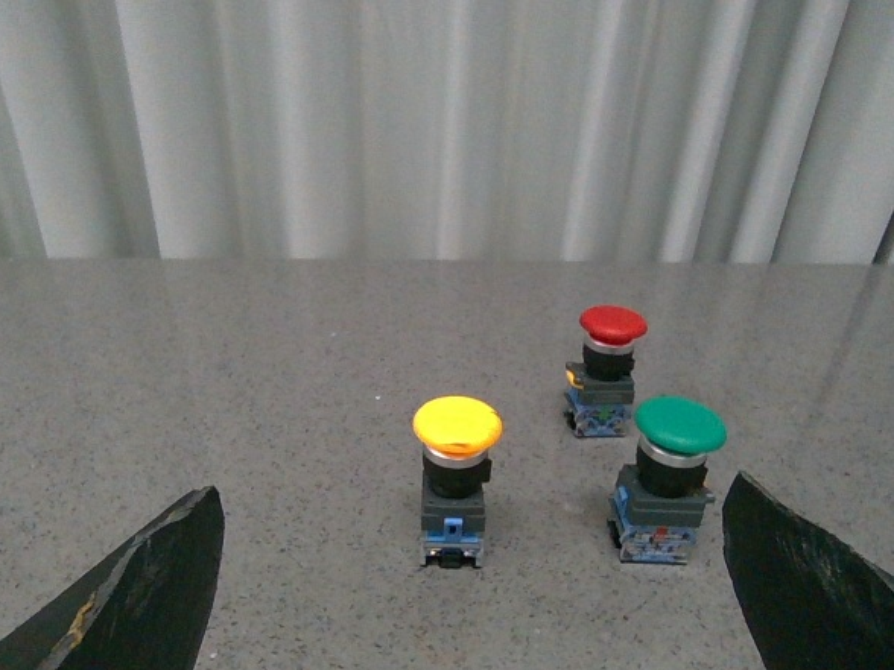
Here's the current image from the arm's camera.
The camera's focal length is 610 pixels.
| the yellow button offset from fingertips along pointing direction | 127 millimeters |
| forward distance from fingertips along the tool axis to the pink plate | pink plate not visible |
